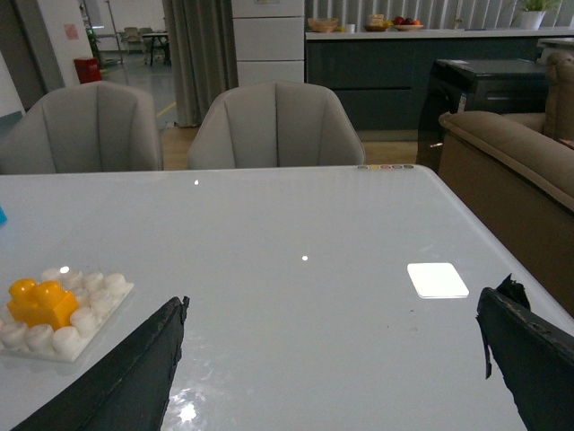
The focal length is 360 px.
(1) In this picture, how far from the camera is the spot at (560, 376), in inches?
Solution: 2.8 in
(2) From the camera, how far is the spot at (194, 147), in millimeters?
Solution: 936 mm
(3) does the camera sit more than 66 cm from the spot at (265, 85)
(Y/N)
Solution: Y
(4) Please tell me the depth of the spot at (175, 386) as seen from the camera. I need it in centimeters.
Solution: 36.8 cm
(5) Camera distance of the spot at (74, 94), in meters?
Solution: 1.034 m
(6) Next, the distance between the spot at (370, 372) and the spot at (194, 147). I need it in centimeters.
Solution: 73.6 cm
